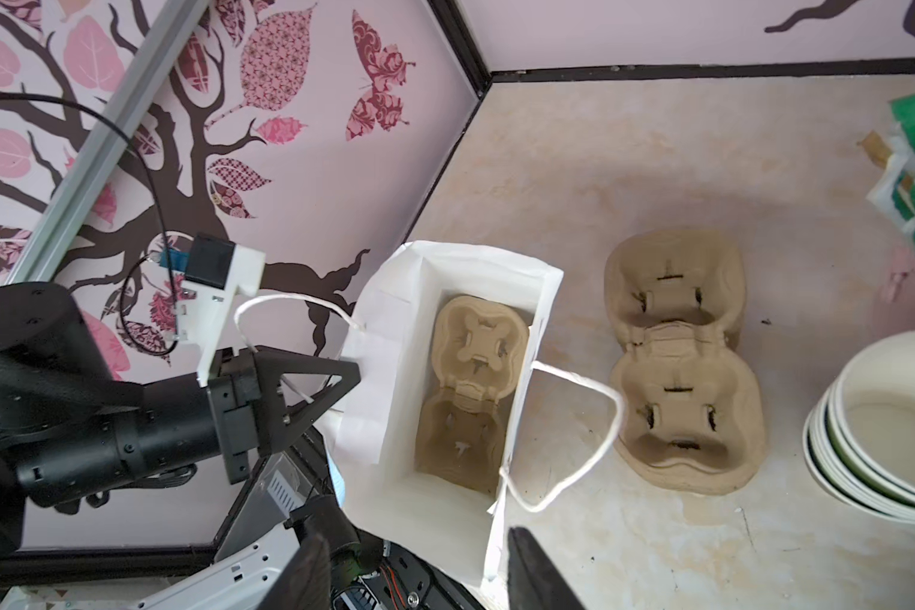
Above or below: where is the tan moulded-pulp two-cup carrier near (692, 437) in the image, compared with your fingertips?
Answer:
above
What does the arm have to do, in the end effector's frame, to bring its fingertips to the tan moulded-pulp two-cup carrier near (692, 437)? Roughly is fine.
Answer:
24 cm to the right; 15 cm down; 21 cm forward
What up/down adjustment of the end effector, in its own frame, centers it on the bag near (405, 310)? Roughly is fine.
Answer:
5 cm down
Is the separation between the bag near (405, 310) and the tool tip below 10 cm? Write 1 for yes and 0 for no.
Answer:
0
